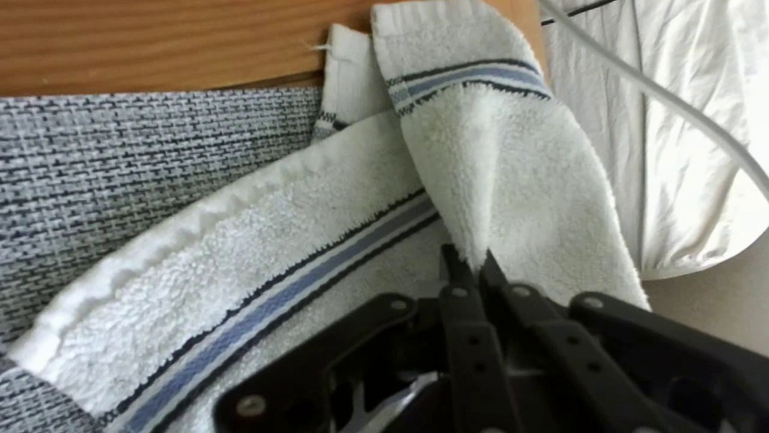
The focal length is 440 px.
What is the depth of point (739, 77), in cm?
44.8
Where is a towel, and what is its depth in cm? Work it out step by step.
Position in the image: (313, 236)
Edge pixels: (78, 279), (585, 136)
Apparent size = √((585 - 78)² + (279 - 136)²) = 527 px
Real size ≈ 18.4 cm
Depth = focal length · real size / apparent size = 440 · 18.4 / 527 = 15.4 cm
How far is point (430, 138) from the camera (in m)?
0.172
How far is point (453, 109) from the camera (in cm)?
17.2
